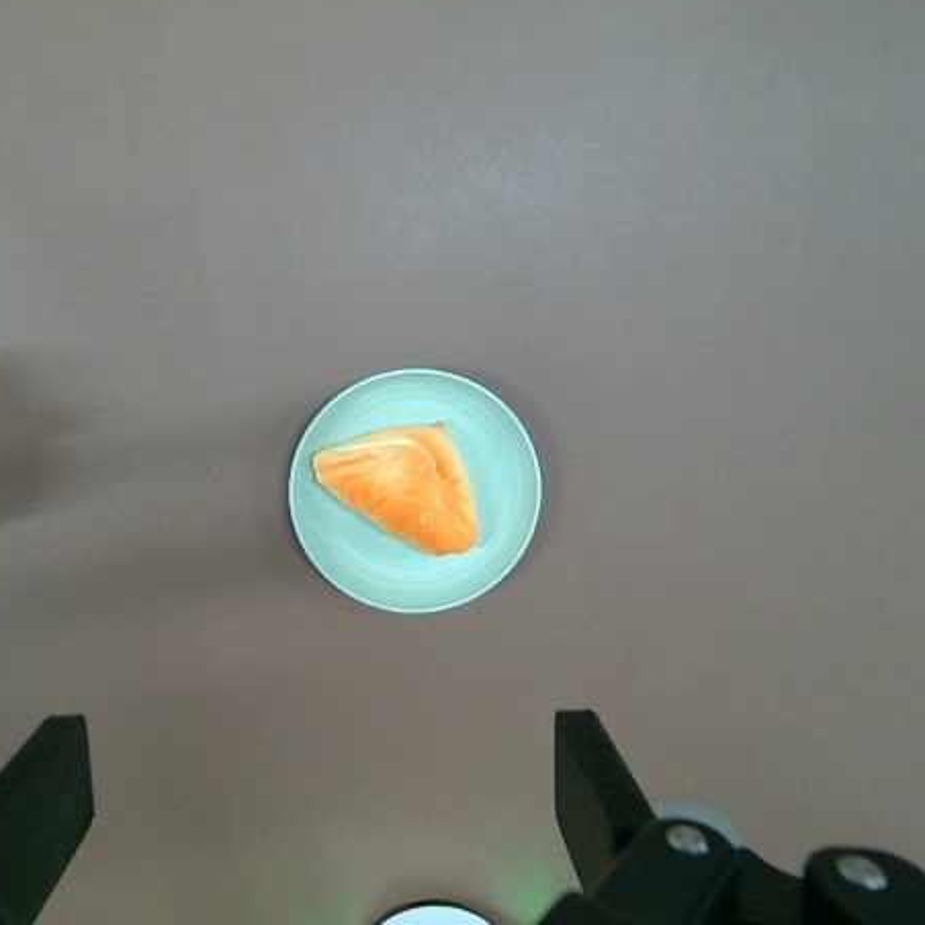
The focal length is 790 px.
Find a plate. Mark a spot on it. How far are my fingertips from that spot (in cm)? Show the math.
Where the fingertips would meet: at (329, 706), depth ≈ 15.5 cm
Plate: at (377, 567), depth ≈ 64.8 cm
Ahead = object depth - fingertip depth = 64.8 - 15.5 = 49.3 cm
Right of the fingertips ≈ 0.8 cm
Down from the fingertips ≈ 5.5 cm
Distance = sqrt(ahead^2 + right^2 + down^2) = sqrt(49.3^2 + 0.8^2 + 5.5^2) = 49.6 cm
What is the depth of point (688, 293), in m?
0.62
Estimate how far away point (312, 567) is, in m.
0.66
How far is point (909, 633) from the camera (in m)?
0.68
